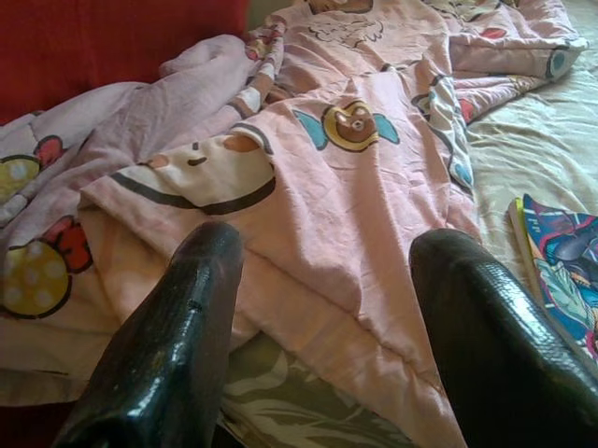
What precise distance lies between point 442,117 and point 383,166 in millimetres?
145

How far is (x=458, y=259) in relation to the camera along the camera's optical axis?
0.079 m

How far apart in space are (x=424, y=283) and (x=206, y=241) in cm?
5.6

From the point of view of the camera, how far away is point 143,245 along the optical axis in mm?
307

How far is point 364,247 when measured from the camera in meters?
0.340

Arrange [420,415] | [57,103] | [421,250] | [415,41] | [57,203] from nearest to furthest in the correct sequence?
1. [421,250]
2. [420,415]
3. [57,203]
4. [57,103]
5. [415,41]

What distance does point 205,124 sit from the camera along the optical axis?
0.417 meters

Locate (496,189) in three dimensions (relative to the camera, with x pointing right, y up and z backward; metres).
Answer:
(0.252, 0.045, -0.469)

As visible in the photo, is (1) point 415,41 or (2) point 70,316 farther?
(1) point 415,41

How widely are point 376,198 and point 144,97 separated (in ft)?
0.919

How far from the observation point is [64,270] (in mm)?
309

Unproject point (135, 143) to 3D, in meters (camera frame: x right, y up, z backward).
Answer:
(-0.168, 0.084, -0.389)

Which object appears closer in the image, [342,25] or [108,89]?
[108,89]

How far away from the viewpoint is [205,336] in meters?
0.065

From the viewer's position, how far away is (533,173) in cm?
49.4

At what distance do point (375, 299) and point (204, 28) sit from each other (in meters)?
0.511

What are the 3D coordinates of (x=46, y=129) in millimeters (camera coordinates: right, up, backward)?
(-253, 96, -376)

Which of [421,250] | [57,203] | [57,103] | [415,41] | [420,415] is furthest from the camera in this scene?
[415,41]

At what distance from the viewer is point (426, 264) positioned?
0.093m

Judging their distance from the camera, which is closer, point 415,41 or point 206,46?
point 206,46

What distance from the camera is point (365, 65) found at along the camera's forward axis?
0.640 meters

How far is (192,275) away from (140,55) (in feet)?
1.733

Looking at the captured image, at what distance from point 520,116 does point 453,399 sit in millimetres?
655
